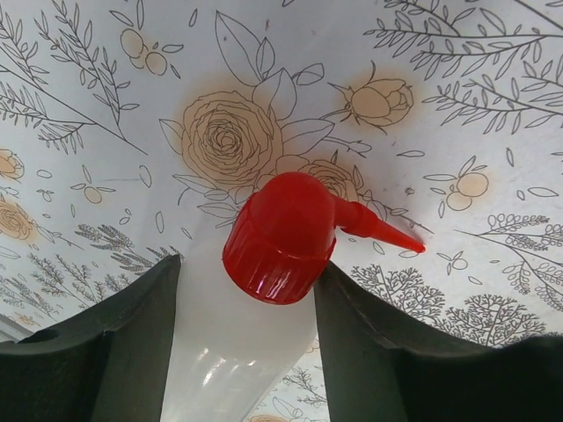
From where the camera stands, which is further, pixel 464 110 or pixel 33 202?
pixel 33 202

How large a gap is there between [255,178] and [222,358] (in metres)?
0.069

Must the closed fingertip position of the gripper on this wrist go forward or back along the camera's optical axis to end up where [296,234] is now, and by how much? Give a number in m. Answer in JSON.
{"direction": "back", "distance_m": 0.040}

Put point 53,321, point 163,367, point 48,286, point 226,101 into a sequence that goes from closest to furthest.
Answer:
point 163,367, point 226,101, point 48,286, point 53,321

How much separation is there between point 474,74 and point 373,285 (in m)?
0.094

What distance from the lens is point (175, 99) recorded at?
0.455 feet

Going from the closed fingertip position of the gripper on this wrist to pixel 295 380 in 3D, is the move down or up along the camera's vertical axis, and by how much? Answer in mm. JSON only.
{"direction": "down", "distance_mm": 81}

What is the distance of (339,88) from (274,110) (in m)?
0.024

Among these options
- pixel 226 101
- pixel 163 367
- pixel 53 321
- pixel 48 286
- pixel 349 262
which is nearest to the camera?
pixel 163 367

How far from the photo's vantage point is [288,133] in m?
0.138

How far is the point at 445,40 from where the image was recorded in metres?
0.113

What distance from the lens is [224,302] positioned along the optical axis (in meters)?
0.128

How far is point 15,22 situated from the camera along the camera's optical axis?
0.132 metres

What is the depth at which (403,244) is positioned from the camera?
15.2cm

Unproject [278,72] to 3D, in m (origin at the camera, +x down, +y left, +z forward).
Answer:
(-0.046, 0.001, 0.127)

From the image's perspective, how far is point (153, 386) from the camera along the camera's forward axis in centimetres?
9.9

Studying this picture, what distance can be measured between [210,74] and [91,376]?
0.103 metres

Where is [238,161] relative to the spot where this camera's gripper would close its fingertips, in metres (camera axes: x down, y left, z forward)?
(-0.040, 0.004, 0.000)

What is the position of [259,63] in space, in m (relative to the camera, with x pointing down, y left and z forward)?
(-0.049, 0.008, 0.126)

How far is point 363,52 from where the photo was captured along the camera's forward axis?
0.389 ft

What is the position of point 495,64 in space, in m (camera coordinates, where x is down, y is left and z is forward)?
(-0.043, -0.062, 0.114)

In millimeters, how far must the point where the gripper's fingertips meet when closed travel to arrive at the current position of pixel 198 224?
37

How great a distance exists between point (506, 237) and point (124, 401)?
13.9cm

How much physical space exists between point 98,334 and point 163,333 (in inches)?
1.65

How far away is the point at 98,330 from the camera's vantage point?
73 millimetres

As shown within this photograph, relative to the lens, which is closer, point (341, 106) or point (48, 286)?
point (341, 106)
